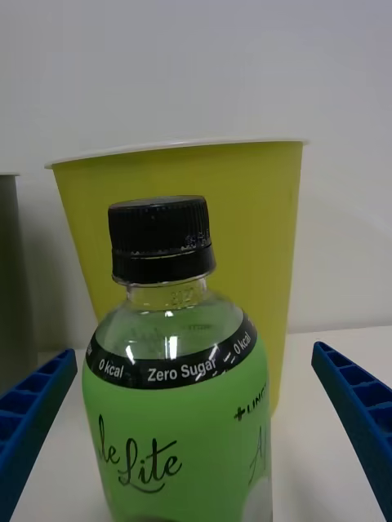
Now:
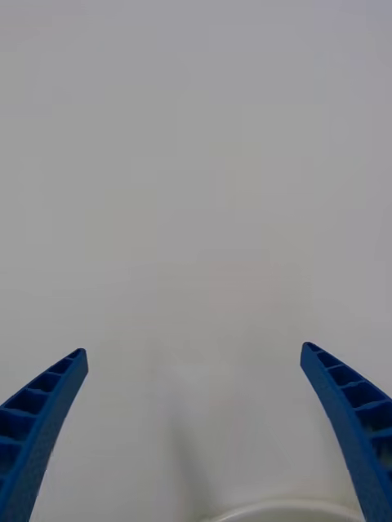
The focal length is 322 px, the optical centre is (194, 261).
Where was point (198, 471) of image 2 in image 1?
[150, 127]
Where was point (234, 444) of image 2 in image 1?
[176, 111]
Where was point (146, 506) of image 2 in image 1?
[110, 148]
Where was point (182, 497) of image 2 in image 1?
[135, 145]
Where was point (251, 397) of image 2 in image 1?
[194, 79]
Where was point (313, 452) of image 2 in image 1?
[221, 126]
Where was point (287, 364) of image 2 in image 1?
[219, 65]
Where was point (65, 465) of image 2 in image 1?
[61, 107]
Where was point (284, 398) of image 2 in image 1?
[213, 85]
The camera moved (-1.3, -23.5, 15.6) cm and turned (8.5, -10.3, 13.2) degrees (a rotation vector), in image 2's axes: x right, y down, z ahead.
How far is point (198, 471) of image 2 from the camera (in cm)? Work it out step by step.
In image 1: (150, 127)
Lens distortion: small
Without the rotation = (150, 127) rotated by (-8.5, 10.3, -13.2) degrees = (186, 188)
Disparity in y = 188 − 471 = -283 px
Pixels from centre = 188 − 261 = -73 px
Depth = (focal length × move down − pixels from centre × move ahead) / disparity = (322 × (-23.5) − (-73) × 15.6) / (-283) = (-7567 − (-1138.8)) / (-283) = -6428.2 / (-283) = 22.7 cm
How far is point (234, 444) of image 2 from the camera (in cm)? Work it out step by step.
In image 1: (176, 111)
Lens distortion: small
Without the rotation = (176, 111) rotated by (-8.5, 10.3, -13.2) degrees = (206, 167)
Disparity in y = 167 − 444 = -277 px
Pixels from centre = 167 − 261 = -94 px
Depth = (focal length × move down − pixels from centre × move ahead) / disparity = (322 × (-23.5) − (-94) × 15.6) / (-277) = (-7567 − (-1466.4)) / (-277) = -6100.6 / (-277) = 22.0 cm
